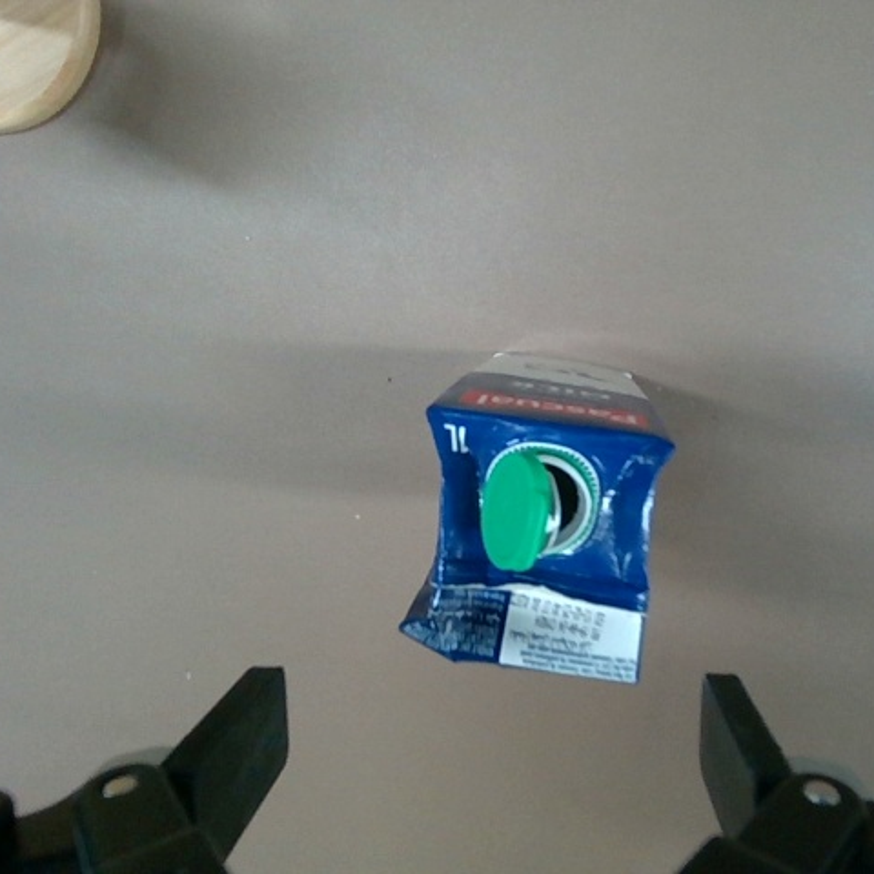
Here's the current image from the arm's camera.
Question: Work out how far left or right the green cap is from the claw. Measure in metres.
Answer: 0.005 m right, approximately.

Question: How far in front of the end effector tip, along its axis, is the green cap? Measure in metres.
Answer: Still 0.016 m.

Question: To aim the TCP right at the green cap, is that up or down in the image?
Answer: Go up.

